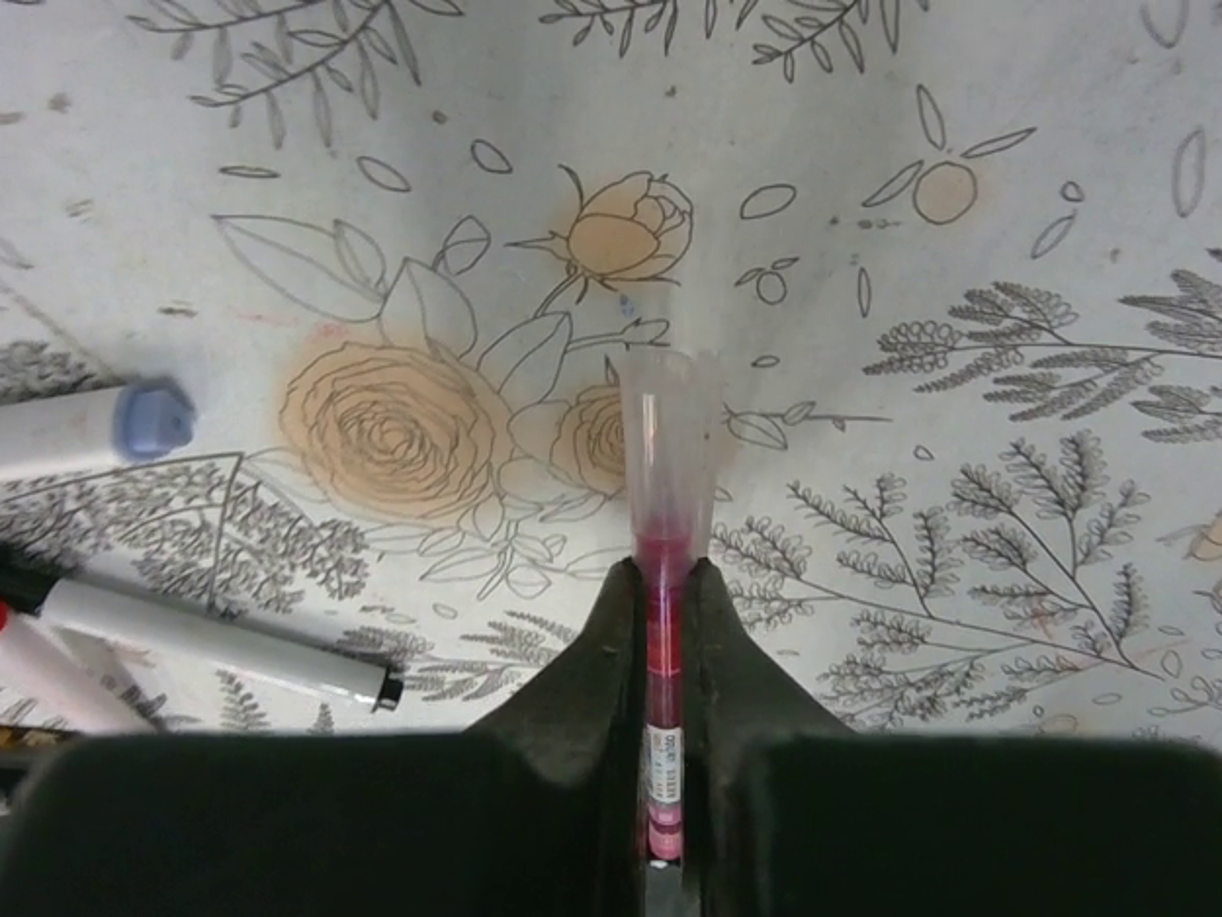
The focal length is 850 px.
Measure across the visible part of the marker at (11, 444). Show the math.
Real span ≈ 1.3 cm
Endpoints: (6, 406), (17, 479)
Apparent span = √((17 - 6)² + (479 - 406)²) = 74 px
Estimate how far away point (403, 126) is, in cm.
11.5
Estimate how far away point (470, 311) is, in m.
0.13
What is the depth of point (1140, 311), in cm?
13.5
